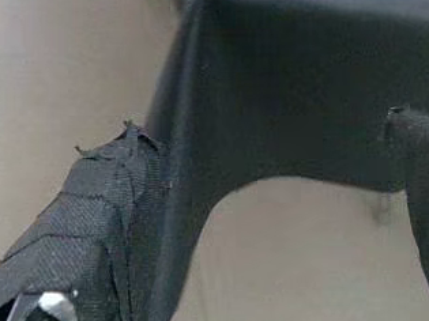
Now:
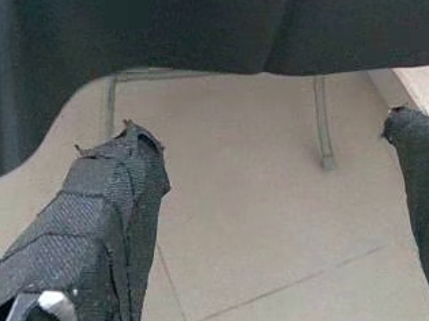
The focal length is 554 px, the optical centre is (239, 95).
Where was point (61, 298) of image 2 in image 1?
on the gripper
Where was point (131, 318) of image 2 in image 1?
on the gripper
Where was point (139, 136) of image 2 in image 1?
on the gripper
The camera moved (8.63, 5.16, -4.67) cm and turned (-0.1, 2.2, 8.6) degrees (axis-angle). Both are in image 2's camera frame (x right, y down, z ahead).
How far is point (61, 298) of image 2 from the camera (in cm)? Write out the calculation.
Same point in image 1: it moves with the camera, so can't triangulate
Estimated depth ≈ 6.0 cm
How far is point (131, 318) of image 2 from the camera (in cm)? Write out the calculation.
Same point in image 1: it moves with the camera, so can't triangulate
Estimated depth ≈ 8.0 cm
